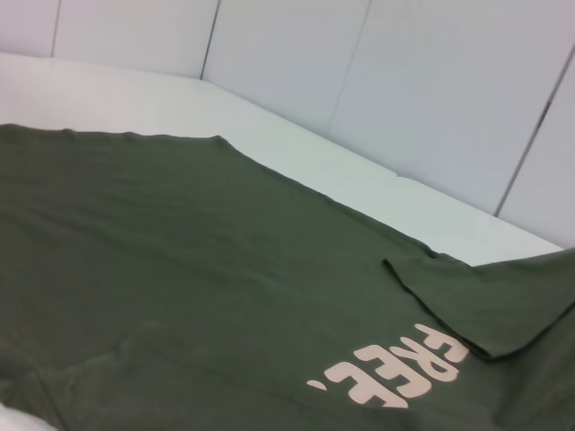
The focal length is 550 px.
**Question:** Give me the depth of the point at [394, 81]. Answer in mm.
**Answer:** 1045 mm.

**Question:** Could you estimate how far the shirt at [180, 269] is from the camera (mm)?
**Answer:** 437 mm.

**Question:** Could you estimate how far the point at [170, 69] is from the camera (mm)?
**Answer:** 1254 mm.

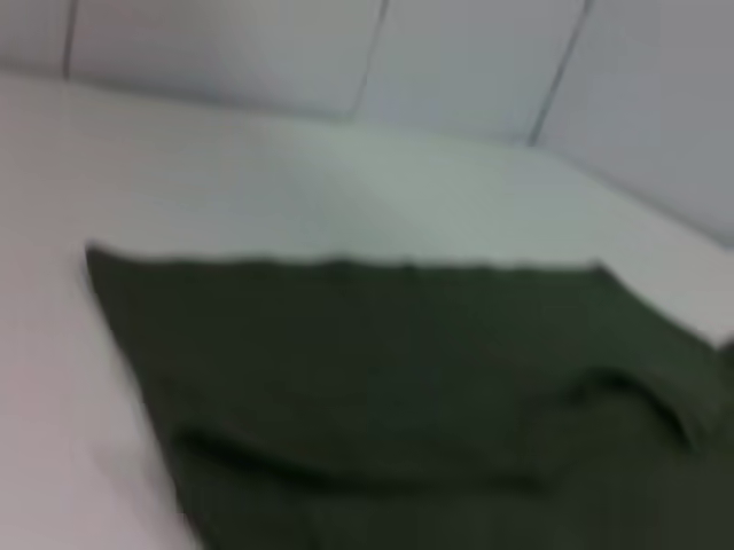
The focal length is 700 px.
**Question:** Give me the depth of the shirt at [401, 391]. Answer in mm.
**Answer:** 443 mm.

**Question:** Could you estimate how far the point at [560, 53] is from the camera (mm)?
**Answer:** 1166 mm.

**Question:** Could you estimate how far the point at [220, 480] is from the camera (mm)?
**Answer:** 330 mm.

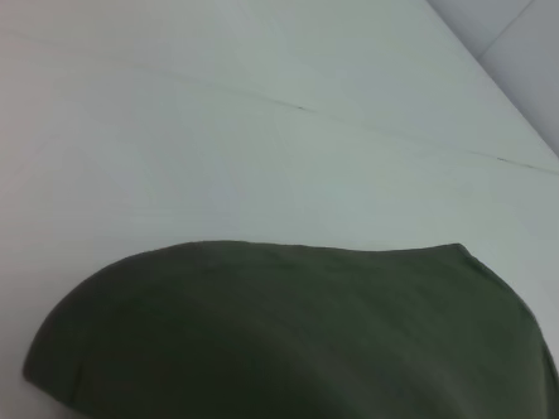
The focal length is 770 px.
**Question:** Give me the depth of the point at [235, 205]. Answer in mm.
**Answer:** 382 mm.

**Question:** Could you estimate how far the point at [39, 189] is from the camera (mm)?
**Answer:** 303 mm.

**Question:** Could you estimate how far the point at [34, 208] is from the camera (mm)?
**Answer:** 294 mm.

